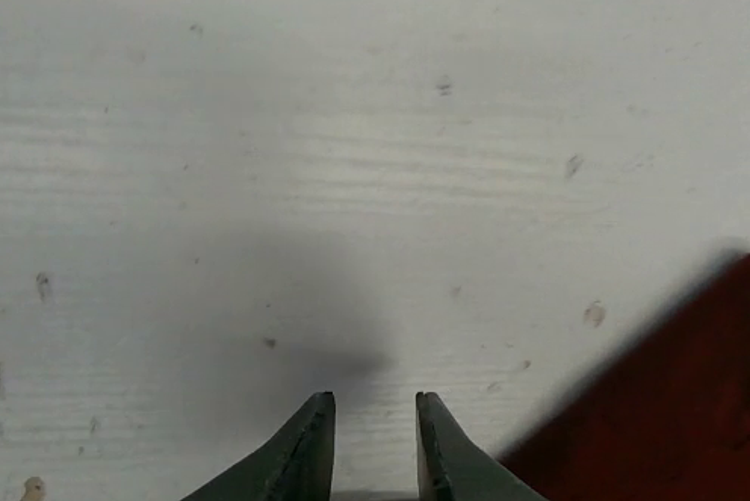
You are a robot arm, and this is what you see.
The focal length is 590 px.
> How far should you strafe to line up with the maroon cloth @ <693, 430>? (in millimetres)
right 104 mm
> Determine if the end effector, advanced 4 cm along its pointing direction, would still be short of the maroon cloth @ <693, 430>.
nope
